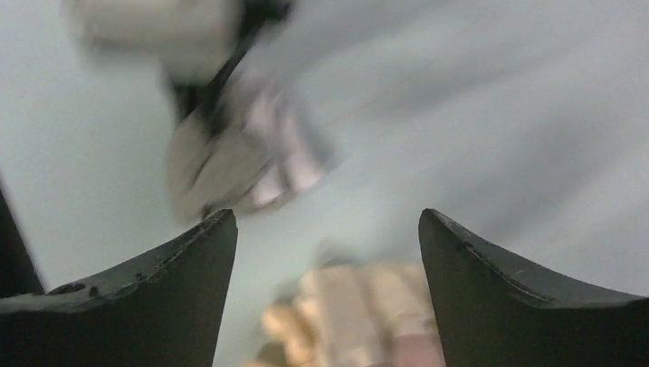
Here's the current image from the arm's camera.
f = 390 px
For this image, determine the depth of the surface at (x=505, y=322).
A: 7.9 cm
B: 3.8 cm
A
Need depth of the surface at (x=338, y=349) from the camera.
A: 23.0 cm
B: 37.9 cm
A
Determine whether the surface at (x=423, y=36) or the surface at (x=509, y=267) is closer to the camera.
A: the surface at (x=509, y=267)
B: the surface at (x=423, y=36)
A
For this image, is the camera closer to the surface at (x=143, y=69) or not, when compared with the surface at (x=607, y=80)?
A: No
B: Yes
B
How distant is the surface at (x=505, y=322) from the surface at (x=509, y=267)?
1.5 cm
